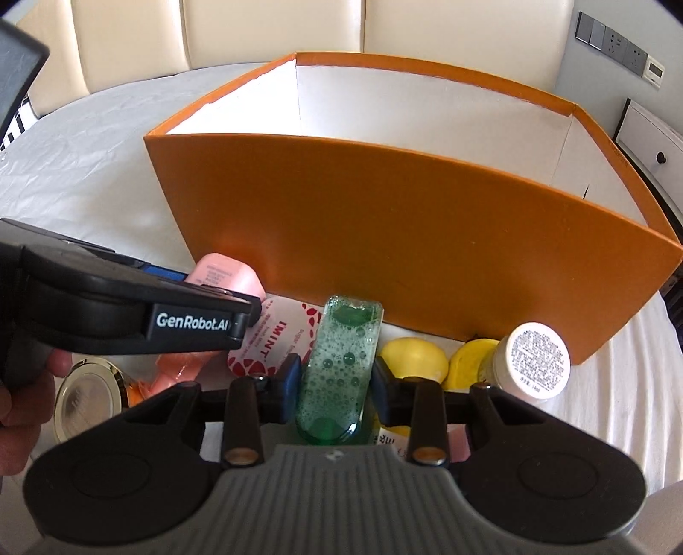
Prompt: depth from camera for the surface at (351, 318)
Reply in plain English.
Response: About 136 mm from the camera.

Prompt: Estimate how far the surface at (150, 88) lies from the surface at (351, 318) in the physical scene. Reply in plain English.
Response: Just about 845 mm.

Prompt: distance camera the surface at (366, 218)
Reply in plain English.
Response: Approximately 138 mm.

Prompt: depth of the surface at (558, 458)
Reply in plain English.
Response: Maybe 47 mm.

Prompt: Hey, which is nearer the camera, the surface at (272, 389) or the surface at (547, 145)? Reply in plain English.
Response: That would be the surface at (272, 389).

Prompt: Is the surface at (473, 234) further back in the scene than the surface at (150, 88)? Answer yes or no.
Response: No.

